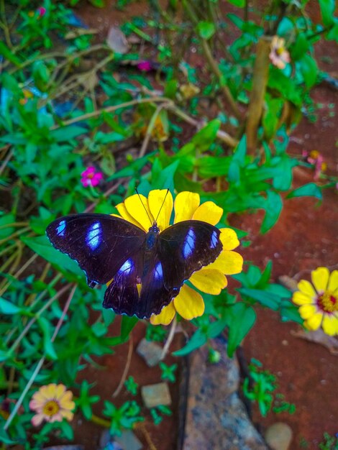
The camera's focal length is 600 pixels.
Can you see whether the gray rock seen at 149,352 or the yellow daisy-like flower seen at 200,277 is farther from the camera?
gray rock

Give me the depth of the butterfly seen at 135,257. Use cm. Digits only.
28.9

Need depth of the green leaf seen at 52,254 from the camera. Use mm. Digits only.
328

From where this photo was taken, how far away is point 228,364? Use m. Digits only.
0.457

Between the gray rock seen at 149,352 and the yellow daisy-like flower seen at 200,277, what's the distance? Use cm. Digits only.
19.9

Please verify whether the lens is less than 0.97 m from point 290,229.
yes

